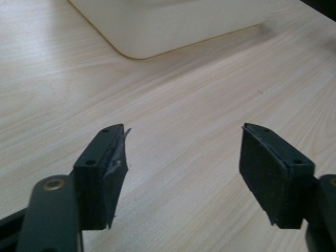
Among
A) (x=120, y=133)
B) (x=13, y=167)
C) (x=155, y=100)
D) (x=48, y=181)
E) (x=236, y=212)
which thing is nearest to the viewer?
(x=48, y=181)

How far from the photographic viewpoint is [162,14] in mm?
194

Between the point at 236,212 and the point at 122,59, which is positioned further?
the point at 122,59

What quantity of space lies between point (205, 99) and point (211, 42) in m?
0.109

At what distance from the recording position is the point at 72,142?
0.161 meters

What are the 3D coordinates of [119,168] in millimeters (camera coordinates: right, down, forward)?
(-18, 16, 85)

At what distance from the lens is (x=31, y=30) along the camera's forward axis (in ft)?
0.715

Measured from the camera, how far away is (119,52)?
23.1cm

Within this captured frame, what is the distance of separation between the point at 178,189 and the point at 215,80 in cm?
13.6

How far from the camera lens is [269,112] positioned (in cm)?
24.2

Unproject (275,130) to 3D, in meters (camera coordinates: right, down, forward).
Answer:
(0.107, 0.005, 0.229)

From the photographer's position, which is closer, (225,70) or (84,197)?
(84,197)

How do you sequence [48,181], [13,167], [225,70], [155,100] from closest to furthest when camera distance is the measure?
[48,181] → [13,167] → [155,100] → [225,70]

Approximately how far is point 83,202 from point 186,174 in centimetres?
11.1

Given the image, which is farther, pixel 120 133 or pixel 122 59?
pixel 122 59

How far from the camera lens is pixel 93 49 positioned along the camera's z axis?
224 millimetres

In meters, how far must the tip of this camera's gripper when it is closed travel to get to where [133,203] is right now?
0.063

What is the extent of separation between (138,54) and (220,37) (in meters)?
0.144

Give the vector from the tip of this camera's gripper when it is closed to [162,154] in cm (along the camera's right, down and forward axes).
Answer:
(-1.1, 1.4, 6.3)

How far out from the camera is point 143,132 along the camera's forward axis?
18.3 cm

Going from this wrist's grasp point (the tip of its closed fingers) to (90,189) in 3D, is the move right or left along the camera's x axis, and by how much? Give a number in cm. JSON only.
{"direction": "left", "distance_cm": 3.0}

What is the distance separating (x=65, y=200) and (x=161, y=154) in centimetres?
11.9

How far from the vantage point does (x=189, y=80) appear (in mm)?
237

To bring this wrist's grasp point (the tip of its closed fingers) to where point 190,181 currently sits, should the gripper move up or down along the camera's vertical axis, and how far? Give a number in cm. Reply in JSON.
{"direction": "down", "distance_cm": 3.3}

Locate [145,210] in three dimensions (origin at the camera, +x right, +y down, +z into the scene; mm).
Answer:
(-15, 55, 149)

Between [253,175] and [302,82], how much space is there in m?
0.261

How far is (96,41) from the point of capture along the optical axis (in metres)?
0.234
